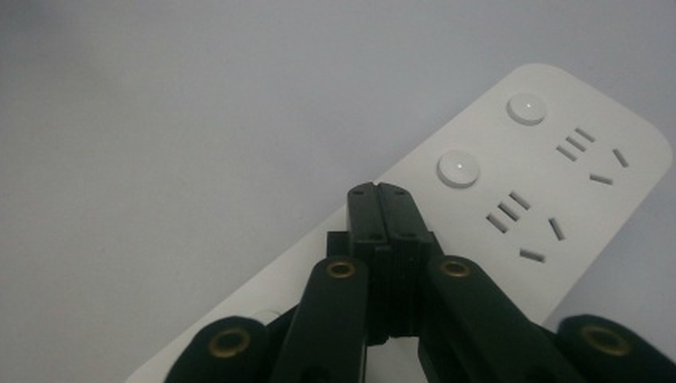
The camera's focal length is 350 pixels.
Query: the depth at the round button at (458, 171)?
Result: 12 cm
